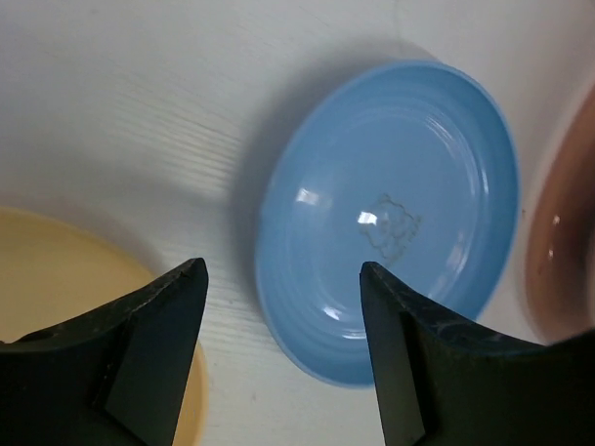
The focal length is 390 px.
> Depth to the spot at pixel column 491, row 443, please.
5.5 cm
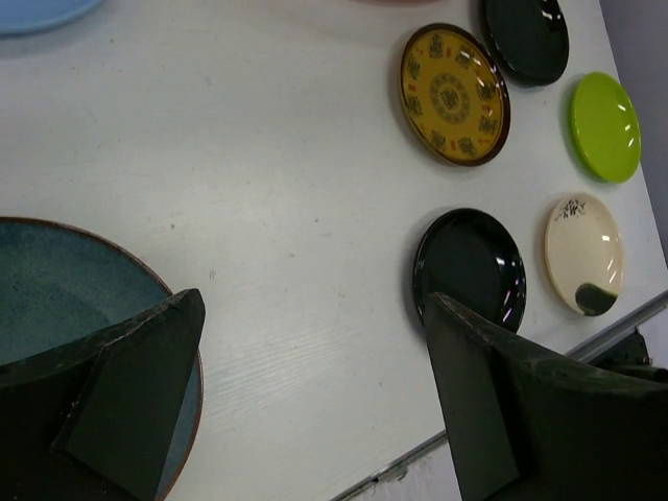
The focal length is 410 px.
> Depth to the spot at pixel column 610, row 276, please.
52.1 cm
